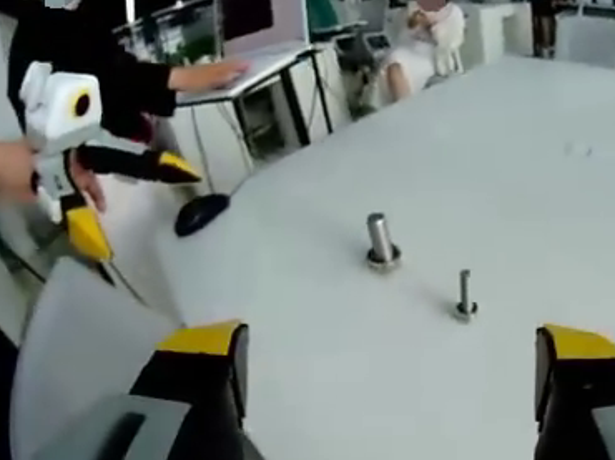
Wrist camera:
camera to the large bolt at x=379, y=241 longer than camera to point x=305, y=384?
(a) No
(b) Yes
(b)
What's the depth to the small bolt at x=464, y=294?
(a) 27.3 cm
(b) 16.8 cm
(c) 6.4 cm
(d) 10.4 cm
(a)
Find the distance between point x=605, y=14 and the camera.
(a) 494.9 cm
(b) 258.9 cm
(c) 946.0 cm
(b)
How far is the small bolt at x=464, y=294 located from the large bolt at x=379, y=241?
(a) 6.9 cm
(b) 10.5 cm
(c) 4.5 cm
(b)
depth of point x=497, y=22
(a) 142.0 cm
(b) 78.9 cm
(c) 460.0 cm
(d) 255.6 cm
(d)
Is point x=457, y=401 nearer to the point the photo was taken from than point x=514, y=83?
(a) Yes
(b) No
(a)
